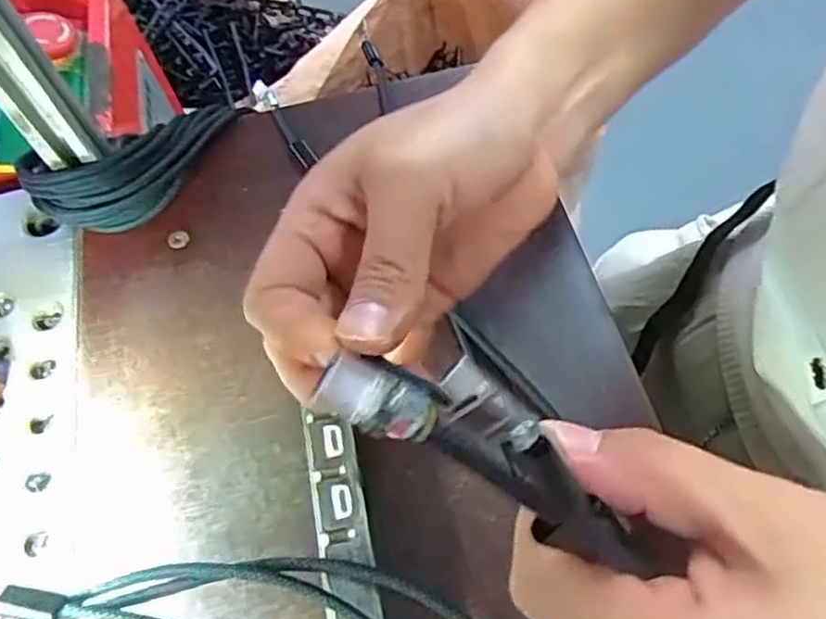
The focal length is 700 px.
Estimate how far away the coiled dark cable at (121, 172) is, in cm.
33.3
